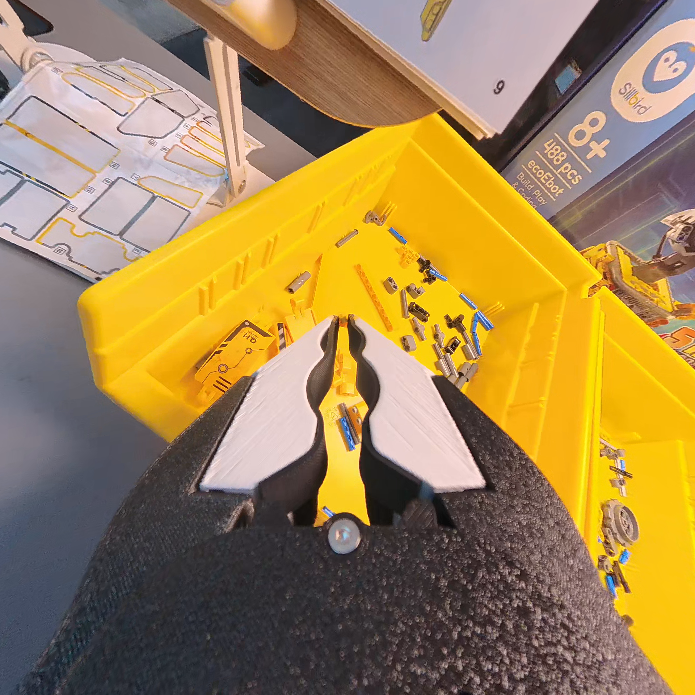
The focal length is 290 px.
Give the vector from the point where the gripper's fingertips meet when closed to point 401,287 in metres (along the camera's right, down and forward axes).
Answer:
(0.054, -0.045, 0.135)

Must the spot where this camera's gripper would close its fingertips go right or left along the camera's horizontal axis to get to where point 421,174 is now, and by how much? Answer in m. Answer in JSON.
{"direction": "right", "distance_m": 0.067}

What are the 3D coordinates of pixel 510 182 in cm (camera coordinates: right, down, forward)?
(14.3, -14.5, 25.7)

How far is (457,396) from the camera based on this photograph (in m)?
0.087

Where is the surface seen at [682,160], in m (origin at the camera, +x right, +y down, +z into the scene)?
(0.222, -0.124, 0.193)

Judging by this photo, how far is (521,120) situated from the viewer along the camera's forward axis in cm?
23.4

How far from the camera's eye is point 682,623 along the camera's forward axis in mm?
227

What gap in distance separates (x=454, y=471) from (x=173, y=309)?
0.123 meters

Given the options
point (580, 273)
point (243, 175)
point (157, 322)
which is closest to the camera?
point (157, 322)

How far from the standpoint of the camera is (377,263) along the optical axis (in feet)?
0.939

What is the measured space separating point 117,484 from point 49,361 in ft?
0.255

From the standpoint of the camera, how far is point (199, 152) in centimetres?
22.1

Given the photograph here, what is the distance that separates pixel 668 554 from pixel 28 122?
0.588 metres

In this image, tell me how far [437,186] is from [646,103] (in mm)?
136

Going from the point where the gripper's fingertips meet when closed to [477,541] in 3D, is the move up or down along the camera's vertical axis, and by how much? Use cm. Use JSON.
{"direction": "down", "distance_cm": 4.9}

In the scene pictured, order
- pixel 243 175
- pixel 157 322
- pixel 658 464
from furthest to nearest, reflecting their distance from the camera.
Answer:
pixel 658 464
pixel 243 175
pixel 157 322

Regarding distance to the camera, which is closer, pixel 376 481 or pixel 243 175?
pixel 376 481

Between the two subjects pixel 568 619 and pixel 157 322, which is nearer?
pixel 568 619

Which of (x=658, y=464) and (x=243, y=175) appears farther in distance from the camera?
(x=658, y=464)

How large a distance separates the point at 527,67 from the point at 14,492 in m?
0.252

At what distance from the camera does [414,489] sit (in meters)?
0.065

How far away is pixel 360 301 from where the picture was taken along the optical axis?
25.9 centimetres

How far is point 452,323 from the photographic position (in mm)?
290

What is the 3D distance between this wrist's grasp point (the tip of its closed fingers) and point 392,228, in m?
0.199

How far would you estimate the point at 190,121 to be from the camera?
225mm

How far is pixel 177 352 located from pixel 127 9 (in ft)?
6.329

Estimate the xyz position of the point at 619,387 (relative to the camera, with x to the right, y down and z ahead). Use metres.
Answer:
(0.276, 0.041, 0.296)
